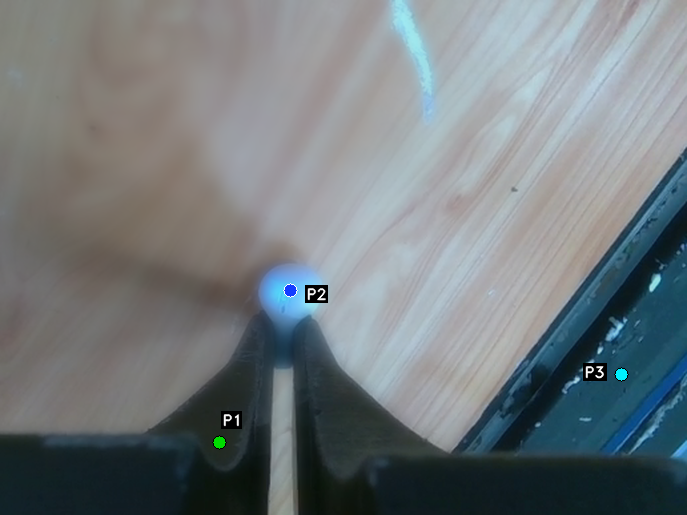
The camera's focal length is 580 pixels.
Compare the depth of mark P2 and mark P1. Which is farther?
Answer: mark P2
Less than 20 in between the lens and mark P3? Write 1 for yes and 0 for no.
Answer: 1
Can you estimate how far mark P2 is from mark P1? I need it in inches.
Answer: 2.8 in
